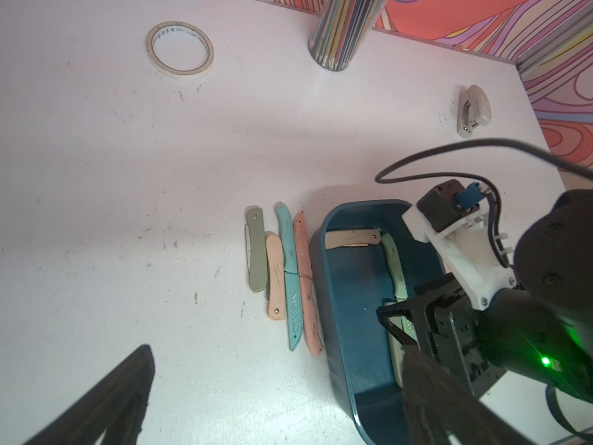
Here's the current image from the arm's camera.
the spot at pixel [528, 326] range from camera - 18.6 cm.
the spot at pixel [393, 252] range from camera - 37.0 cm.
the spot at pixel [446, 186] range from camera - 22.3 cm.
the spot at pixel [264, 108] range from camera - 37.3 cm.
the spot at pixel [42, 339] range from camera - 21.5 cm.
